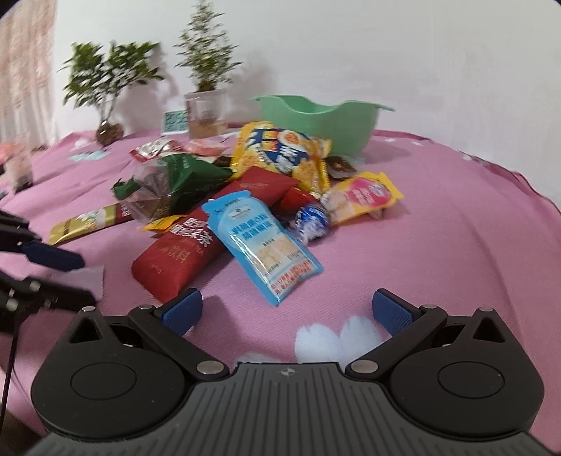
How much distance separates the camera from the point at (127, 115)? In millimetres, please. I'd say 689 mm.
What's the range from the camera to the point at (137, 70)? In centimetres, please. Roughly 53.7 cm from the viewpoint.
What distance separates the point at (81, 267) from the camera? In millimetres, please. Depth: 163 mm.
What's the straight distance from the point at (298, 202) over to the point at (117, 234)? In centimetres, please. ~17.7 cm
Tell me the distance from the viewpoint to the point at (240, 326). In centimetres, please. Estimated at 13.8 cm.
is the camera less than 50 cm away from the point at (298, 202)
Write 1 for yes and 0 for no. 1
